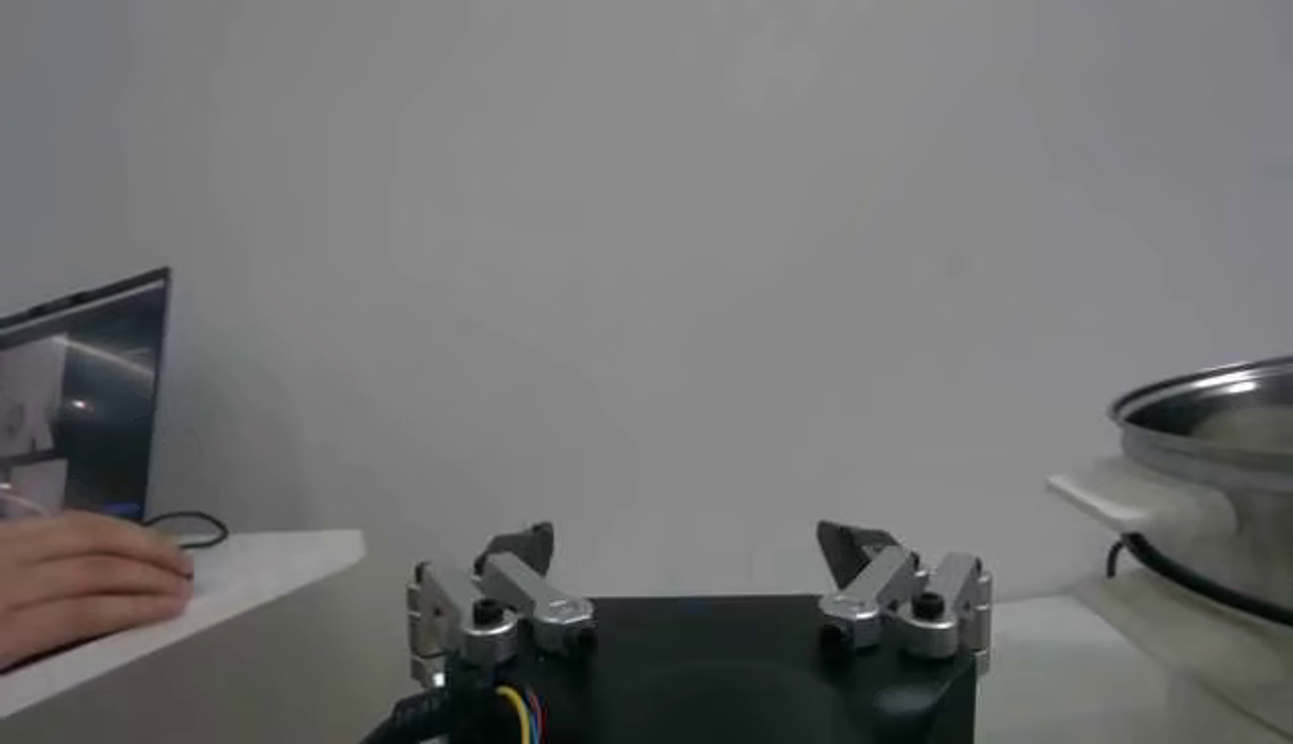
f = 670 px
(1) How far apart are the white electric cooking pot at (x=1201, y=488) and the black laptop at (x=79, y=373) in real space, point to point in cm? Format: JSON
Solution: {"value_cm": 87.7}
